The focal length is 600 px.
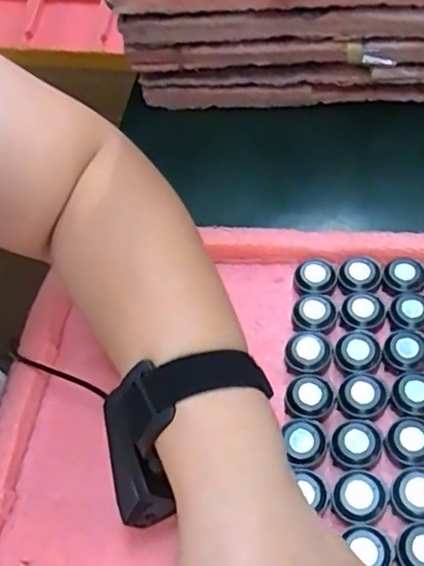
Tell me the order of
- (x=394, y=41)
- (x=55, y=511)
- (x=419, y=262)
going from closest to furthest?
(x=55, y=511)
(x=419, y=262)
(x=394, y=41)

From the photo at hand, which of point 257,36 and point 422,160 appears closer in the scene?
point 257,36

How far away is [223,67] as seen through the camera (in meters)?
0.531

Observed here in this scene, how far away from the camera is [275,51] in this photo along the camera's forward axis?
1.665 ft

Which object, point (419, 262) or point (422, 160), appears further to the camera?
point (422, 160)

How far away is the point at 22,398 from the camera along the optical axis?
0.380m

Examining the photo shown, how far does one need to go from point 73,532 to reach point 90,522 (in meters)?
0.011

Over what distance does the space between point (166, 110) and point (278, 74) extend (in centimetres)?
11.6

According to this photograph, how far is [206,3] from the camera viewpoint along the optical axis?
47.9 centimetres

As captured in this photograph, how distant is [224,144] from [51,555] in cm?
39.3

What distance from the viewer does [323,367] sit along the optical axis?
14.60 inches

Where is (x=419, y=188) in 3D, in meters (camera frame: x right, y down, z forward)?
(0.196, -0.086, 0.554)

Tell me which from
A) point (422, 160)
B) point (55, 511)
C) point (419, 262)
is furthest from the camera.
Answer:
point (422, 160)

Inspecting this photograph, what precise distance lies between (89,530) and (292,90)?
398 millimetres

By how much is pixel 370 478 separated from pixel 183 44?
0.374 meters

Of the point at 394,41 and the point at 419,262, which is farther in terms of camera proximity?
the point at 394,41

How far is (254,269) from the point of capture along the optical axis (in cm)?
43.1

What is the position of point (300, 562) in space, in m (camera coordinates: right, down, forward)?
(0.036, 0.112, 0.229)

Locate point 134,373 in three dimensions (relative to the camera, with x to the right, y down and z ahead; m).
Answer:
(-0.034, 0.043, 0.278)

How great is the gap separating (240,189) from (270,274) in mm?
188

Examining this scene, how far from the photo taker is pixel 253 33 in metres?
0.497

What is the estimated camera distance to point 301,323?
385mm

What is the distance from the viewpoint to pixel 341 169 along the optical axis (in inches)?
22.43
